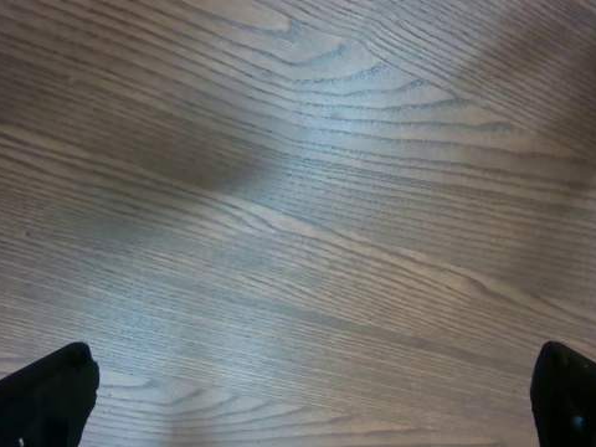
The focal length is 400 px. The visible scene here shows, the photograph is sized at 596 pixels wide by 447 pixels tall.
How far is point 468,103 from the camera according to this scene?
29.5 cm

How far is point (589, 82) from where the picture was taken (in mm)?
307

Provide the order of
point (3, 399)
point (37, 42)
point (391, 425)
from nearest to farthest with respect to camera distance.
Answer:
point (3, 399) < point (37, 42) < point (391, 425)

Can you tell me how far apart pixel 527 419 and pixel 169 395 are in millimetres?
357

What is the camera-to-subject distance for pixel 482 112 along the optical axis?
0.299 meters

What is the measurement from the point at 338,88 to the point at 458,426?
1.132ft

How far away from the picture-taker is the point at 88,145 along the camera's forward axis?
0.841 feet

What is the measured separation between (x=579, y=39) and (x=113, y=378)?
0.434 metres

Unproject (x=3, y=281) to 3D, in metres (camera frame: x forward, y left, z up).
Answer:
(0.273, 0.203, -0.040)

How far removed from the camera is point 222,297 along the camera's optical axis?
0.307 meters

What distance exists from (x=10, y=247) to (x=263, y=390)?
8.65 inches

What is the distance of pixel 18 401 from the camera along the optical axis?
0.067 m

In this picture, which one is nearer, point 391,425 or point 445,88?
point 445,88

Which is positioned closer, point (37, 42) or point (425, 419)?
point (37, 42)

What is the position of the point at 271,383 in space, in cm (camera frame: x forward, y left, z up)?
(34.0, 2.3, -13.5)

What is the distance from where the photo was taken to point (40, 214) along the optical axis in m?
0.264

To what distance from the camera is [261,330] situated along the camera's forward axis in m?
0.322

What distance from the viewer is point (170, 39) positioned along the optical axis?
246 mm

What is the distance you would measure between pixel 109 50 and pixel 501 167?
0.289 metres

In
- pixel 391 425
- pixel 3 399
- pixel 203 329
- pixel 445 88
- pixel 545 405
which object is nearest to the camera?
pixel 3 399

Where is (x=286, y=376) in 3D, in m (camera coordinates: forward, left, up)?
(0.341, 0.010, -0.130)

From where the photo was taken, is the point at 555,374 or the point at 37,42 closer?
the point at 555,374

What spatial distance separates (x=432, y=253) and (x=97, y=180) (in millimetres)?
256
